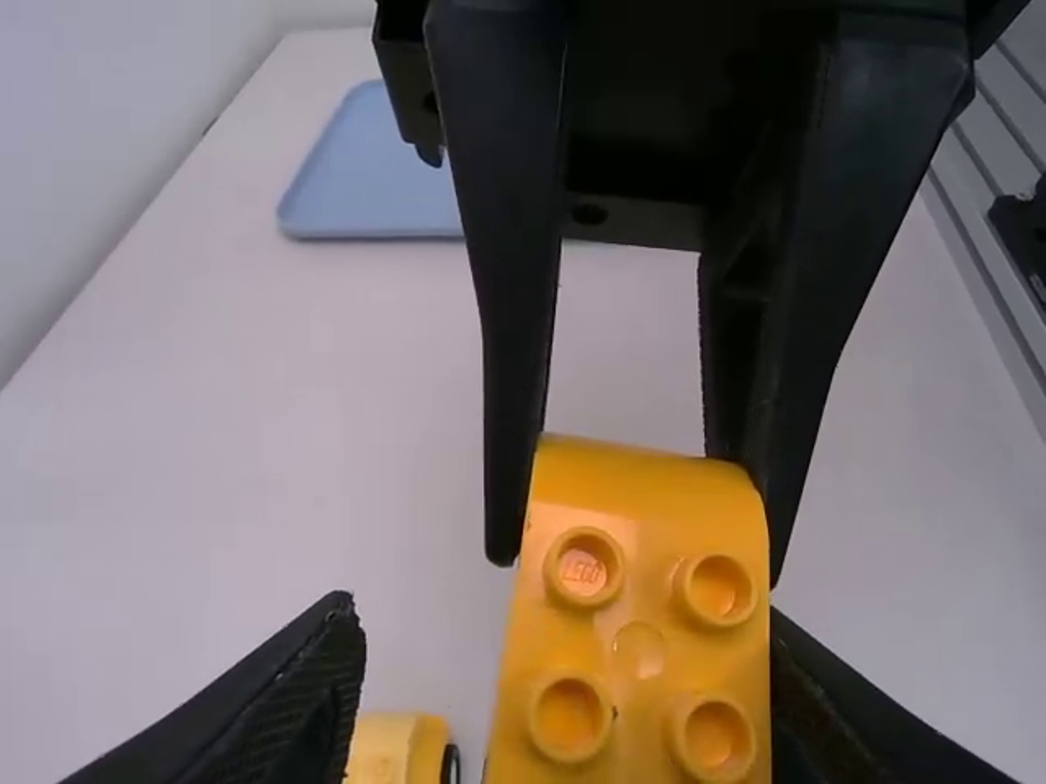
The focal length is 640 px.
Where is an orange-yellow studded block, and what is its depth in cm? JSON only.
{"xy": [633, 681], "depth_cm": 7.4}
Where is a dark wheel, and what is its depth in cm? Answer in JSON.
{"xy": [451, 758], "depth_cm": 25.8}
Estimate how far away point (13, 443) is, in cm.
40.8
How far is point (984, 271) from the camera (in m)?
0.429
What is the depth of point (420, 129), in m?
0.124
